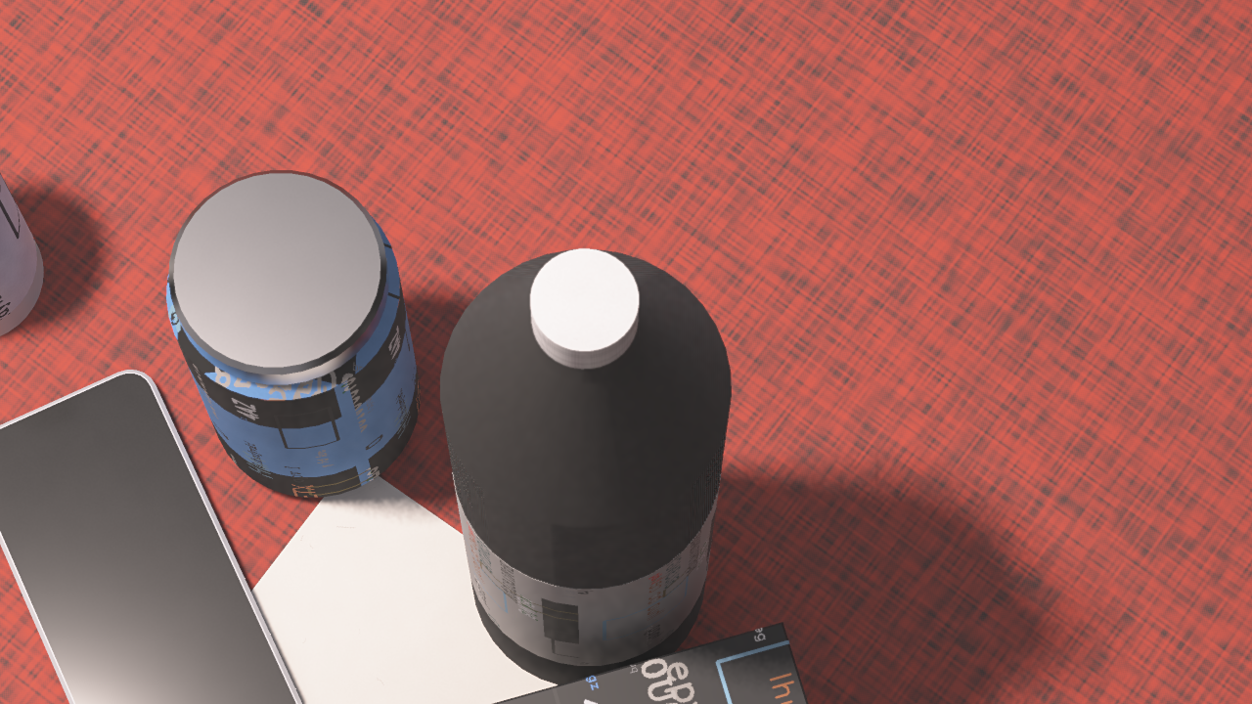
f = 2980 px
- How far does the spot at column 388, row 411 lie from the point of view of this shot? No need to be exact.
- About 107cm.
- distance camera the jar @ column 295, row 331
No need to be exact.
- About 99cm.
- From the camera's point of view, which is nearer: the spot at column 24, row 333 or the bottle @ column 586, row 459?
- The bottle @ column 586, row 459.
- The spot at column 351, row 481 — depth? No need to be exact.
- About 111cm.
